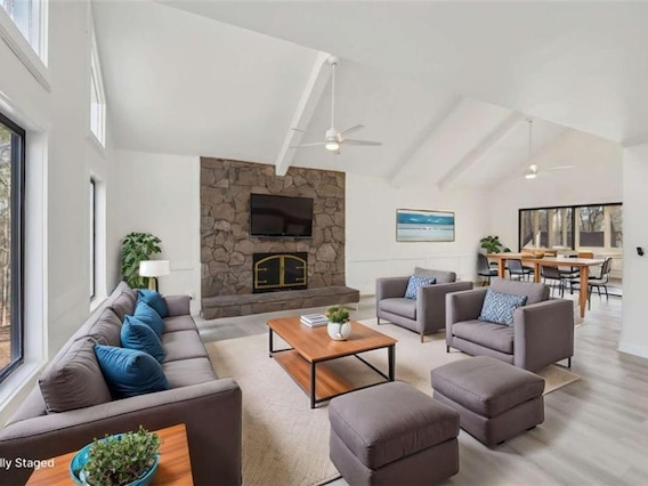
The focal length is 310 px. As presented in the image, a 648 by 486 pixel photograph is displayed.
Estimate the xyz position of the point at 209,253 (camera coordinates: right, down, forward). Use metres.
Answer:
(-2.01, 0.19, 5.44)

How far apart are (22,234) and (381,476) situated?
103 inches

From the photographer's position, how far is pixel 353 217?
699 centimetres

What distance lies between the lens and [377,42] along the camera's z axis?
6.73ft

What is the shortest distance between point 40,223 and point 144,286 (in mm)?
2796

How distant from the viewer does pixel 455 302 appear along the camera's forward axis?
3.59m

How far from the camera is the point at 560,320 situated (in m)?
3.13

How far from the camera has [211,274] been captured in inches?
215

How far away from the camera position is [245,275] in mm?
5732

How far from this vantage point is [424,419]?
1697mm

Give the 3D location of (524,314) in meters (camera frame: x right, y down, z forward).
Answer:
(1.77, 0.63, 2.85)

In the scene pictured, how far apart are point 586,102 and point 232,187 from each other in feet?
15.9

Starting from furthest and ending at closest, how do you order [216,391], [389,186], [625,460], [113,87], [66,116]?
[389,186]
[113,87]
[66,116]
[625,460]
[216,391]

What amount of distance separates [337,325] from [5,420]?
2.23 meters

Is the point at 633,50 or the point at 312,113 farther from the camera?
the point at 312,113

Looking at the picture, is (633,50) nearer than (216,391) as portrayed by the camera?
No

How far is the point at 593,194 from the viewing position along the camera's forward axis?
7246 mm

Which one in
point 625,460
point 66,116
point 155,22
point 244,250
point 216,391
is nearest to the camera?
point 216,391

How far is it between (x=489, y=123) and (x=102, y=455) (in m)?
7.20

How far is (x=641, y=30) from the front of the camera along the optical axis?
1857 mm

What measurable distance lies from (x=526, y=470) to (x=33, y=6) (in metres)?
4.33

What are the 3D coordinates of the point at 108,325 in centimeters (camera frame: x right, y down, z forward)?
(-150, 58, 215)

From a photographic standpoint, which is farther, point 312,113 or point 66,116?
point 312,113
